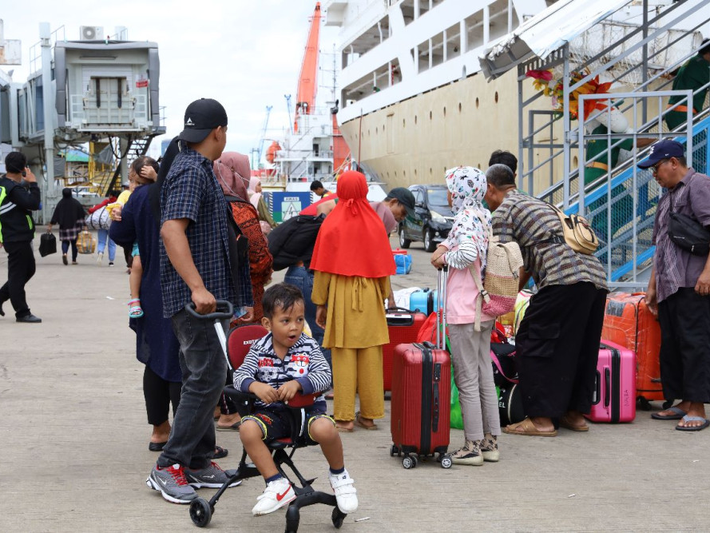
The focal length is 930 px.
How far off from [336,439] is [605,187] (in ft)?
19.0

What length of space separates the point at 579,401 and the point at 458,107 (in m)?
25.7

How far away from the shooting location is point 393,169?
40030 mm

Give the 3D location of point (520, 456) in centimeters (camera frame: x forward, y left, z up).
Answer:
(539, -96, -111)

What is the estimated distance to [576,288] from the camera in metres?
5.74

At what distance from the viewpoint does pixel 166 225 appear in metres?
4.17

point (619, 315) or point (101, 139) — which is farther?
point (101, 139)

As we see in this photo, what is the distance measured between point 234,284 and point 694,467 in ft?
9.16

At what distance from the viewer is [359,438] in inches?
230

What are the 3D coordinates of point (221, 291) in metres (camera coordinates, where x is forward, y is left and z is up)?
(4.39, 0.63, -0.12)

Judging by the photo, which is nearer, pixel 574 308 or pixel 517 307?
pixel 574 308

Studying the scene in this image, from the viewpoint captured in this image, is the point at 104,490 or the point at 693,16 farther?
the point at 693,16

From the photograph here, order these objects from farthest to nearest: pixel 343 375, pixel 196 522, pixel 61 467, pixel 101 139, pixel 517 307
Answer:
pixel 101 139
pixel 517 307
pixel 343 375
pixel 61 467
pixel 196 522

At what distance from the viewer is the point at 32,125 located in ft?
134

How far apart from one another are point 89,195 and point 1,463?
33.8 m

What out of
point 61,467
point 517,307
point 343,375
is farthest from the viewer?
point 517,307

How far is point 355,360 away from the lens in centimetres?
600

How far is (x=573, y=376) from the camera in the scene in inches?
232

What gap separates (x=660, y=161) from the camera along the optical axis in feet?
20.1

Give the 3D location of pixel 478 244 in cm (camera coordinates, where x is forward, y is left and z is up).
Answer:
(518, -69, 12)

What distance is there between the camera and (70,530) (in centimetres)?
404

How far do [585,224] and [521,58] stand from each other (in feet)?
11.4

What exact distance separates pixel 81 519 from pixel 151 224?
1.52 m
